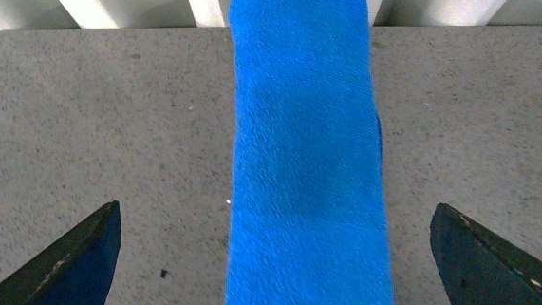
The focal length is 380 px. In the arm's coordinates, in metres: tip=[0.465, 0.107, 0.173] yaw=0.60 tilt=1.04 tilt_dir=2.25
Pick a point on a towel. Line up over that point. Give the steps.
Towel: at (308, 292)
Spot straight below the gripper: (276, 287)
Offset right in the image ~ 0.018 m
Offset up in the image ~ -0.002 m
Image right, in the arm's axes = (cos(yaw), sin(yaw)) = (cos(0.60), sin(0.60)) = (0.825, 0.565)
Image up, in the arm's axes = (-sin(yaw), cos(yaw)) = (-0.565, 0.825)
Move = offset right * image right + offset up * image up = 0.018 * (0.825, 0.565) + (-0.002) * (-0.565, 0.825) = (0.016, 0.009) m
Goal = tip + move = (0.465, 0.107) + (0.016, 0.009) = (0.481, 0.116) m
Distance to move = sqrt(0.016**2 + 0.009**2) = 0.018 m
Lined up before moving (within 0.02 m)? 0.018 < 0.02, so yes
